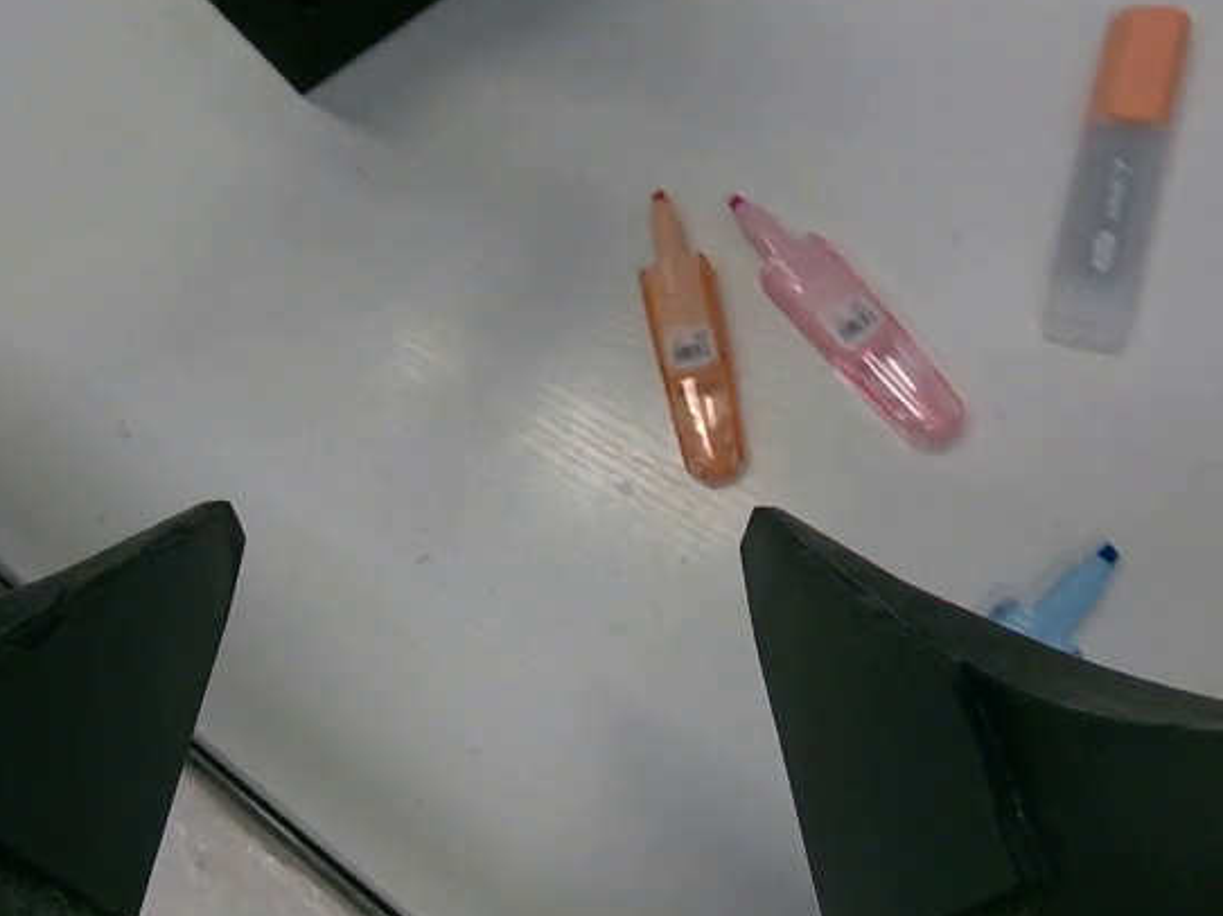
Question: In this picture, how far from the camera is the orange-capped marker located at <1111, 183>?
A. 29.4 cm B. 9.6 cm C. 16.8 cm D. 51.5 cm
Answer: A.

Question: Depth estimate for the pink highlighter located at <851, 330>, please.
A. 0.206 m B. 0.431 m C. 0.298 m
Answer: C.

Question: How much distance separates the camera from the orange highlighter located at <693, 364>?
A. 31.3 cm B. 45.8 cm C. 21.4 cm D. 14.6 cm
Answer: A.

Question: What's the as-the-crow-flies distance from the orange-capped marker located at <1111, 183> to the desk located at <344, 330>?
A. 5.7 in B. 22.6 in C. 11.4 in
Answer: C.

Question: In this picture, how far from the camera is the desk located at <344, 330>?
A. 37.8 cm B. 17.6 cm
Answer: A.

